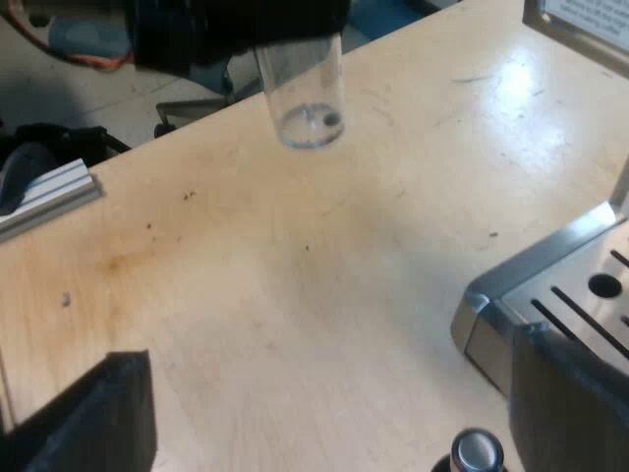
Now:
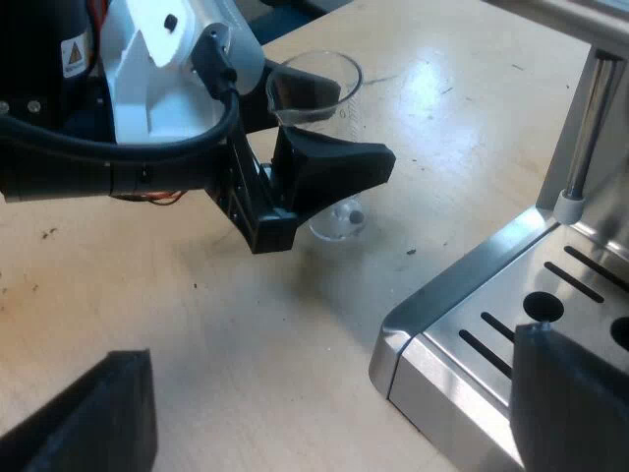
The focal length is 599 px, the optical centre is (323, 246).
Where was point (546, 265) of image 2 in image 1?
[612, 252]
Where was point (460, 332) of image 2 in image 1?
[532, 301]
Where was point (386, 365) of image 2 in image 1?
[466, 323]
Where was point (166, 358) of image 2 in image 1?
[283, 304]
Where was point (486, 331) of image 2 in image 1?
[554, 302]
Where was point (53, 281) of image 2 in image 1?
[193, 236]
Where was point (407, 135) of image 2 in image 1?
[498, 131]
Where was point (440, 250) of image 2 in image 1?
[520, 235]
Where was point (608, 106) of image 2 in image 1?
out of view
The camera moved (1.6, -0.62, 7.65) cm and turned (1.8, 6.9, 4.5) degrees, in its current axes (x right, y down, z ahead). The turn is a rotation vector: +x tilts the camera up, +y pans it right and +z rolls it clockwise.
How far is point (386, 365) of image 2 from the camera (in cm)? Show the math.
In image 1: (466, 323)
Lens distortion: small
Corrected for the turn = (466, 323) rotated by (-1.8, -6.9, -4.5) degrees = (398, 332)
Shift in y = 332 − 365 = -33 px
Pixels from centre = 332 − 246 = 86 px
Depth = (focal length × move down − pixels from centre × move ahead) / shift = (599 × (-0.62) − 86 × 7.65) / (-33) = (-371.38 − 657.9) / (-33) = -1029.28 / (-33) = 31.2 cm
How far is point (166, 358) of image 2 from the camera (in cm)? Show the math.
In image 1: (283, 304)
Lens distortion: small
Corrected for the turn = (283, 304) rotated by (-1.8, -6.9, -4.5) degrees = (215, 330)
Shift in x = 215 − 166 = 49 px
Pixels from centre = 215 − 323 = -108 px
Depth = (focal length × move right − pixels from centre × move ahead) / shift = (599 × 1.6 − (-108) × 7.65) / 49 = (958.4 − (-826.2)) / 49 = 1784.6 / 49 = 36.4 cm
